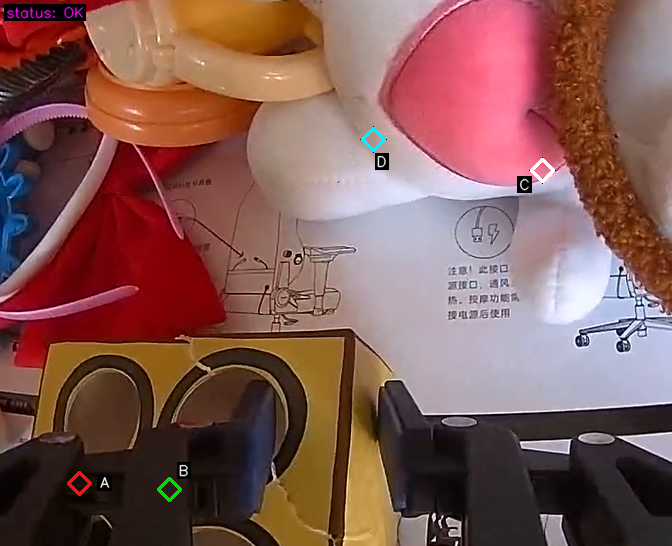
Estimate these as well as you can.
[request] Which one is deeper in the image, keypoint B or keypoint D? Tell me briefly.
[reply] Keypoint D, it's more distant.
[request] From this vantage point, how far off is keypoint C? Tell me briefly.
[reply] Depth: 17.2 cm.
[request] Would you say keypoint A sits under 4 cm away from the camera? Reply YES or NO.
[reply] NO
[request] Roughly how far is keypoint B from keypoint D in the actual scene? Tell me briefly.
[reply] Straight line: 14.0 cm.
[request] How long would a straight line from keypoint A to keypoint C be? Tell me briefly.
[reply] My estimate is 14.4 cm.
